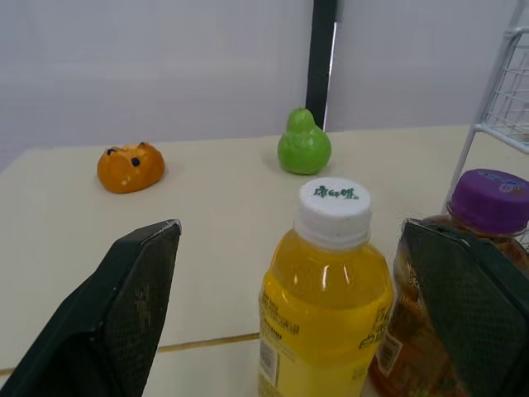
**What's the z-distance of the yellow bottle at (326, 298) from the camera?**
Roughly 12.3 cm.

**I'm about to grab the green pear at (303, 145). How wide is it?**
Roughly 7.0 cm.

**Report the depth value at the green pear at (303, 145).**
Roughly 43.3 cm.

